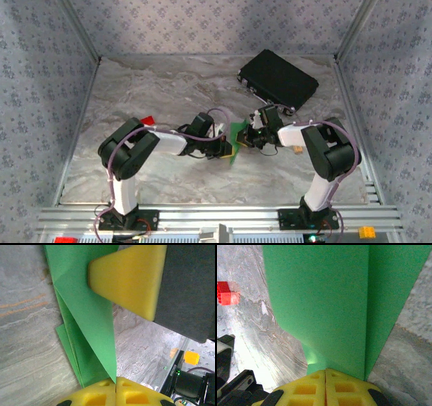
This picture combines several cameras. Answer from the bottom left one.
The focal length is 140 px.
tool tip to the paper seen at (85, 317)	48 millimeters
